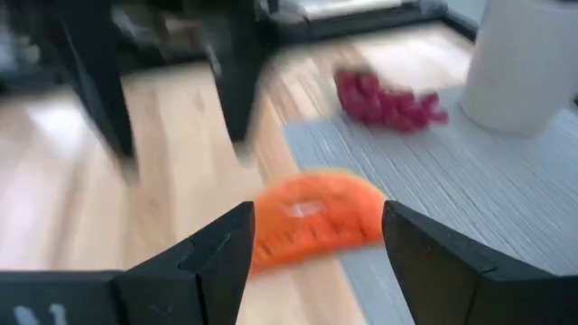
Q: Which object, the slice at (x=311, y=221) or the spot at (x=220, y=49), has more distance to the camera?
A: The slice at (x=311, y=221).
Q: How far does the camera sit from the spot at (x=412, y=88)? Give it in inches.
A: 16.1 in.
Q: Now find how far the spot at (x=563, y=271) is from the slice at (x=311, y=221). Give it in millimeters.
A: 198 mm.
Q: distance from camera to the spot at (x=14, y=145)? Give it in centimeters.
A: 35.8 cm.
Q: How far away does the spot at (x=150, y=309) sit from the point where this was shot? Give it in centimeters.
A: 4.4 cm.
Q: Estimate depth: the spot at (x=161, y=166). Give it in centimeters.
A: 32.5 cm.
